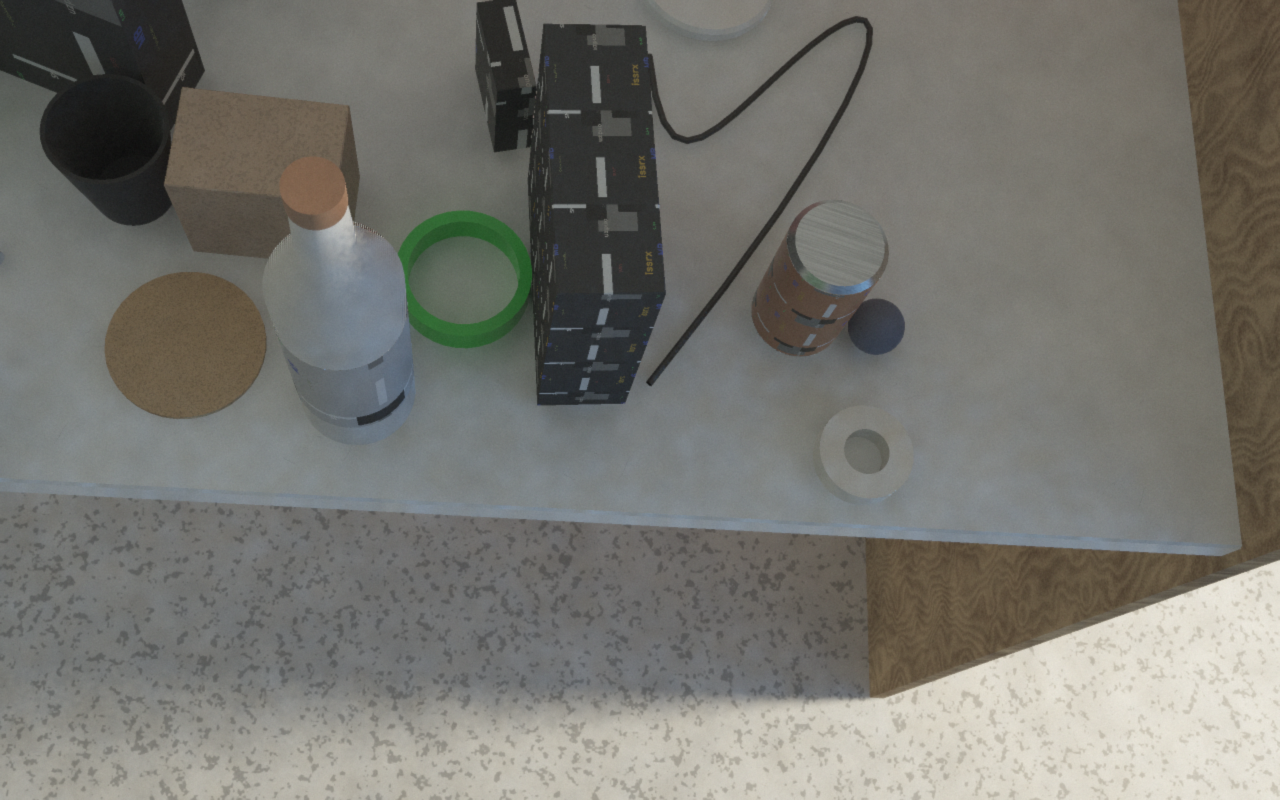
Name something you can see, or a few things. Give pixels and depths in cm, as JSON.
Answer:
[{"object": "bottle", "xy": [339, 310], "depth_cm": 70.5}]

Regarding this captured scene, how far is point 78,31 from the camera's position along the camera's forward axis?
850 millimetres

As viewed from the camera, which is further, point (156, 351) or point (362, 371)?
point (156, 351)

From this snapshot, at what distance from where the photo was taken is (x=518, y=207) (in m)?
0.969

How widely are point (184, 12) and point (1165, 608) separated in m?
1.562

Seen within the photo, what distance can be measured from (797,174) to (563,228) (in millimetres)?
310

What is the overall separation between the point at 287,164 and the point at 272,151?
13 millimetres

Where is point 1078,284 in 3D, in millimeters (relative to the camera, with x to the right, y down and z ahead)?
(326, -86, 1007)

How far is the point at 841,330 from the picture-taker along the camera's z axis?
0.943 m

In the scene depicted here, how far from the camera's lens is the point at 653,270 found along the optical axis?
29.50 inches

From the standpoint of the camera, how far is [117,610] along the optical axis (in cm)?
173.7

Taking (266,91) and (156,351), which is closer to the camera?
(156,351)

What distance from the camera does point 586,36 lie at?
2.594 feet

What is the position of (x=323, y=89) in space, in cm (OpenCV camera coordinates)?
(-22.9, -22.5, 97.9)

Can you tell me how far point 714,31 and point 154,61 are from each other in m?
0.402

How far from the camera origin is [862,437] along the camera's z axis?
94.7cm

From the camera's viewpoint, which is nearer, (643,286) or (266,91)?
(643,286)

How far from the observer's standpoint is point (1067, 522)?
946 millimetres
